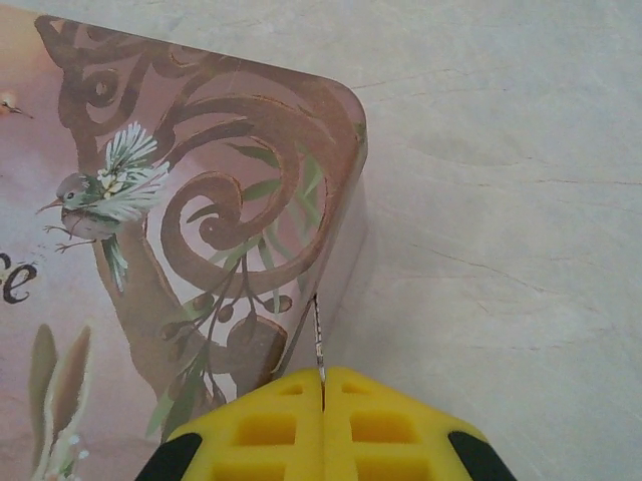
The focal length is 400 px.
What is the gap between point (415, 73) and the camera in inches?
7.68

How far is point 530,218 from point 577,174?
29mm

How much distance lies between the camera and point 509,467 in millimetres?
146

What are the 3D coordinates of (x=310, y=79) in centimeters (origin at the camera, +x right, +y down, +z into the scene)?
(-0.2, -4.3, 10.5)

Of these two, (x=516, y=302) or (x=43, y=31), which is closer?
(x=43, y=31)

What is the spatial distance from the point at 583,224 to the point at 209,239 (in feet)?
0.505

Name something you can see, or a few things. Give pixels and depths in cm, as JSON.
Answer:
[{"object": "pink tin", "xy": [202, 221], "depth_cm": 10.0}, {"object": "desk", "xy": [502, 200], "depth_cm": 17.2}]

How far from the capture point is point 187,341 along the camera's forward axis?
0.092 m

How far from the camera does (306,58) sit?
0.208 meters

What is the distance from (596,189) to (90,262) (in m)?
0.192

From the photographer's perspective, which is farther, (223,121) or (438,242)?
(438,242)

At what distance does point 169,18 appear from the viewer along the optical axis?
0.756 feet

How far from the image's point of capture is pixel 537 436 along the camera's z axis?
0.147 metres

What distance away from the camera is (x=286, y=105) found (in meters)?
0.104

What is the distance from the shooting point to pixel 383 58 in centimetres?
20.0

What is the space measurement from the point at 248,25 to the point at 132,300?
7.21 inches

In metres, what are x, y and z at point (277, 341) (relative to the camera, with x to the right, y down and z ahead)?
(-0.009, 0.023, 0.091)

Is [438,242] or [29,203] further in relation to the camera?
[438,242]
